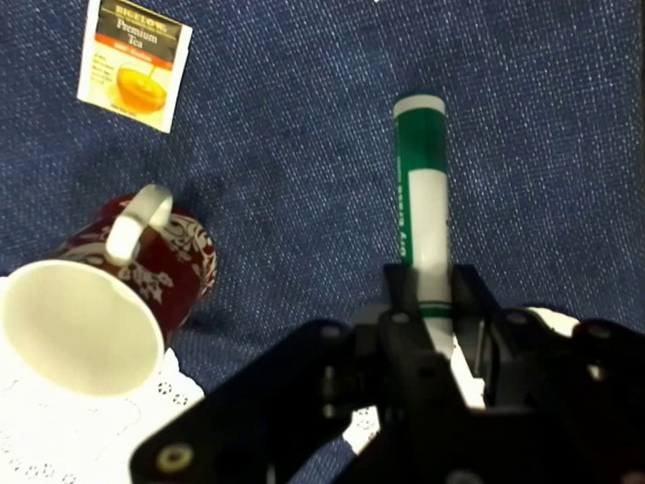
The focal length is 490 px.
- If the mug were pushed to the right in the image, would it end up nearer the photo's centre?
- Yes
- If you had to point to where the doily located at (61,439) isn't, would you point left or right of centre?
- Right
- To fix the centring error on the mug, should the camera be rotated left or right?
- Left
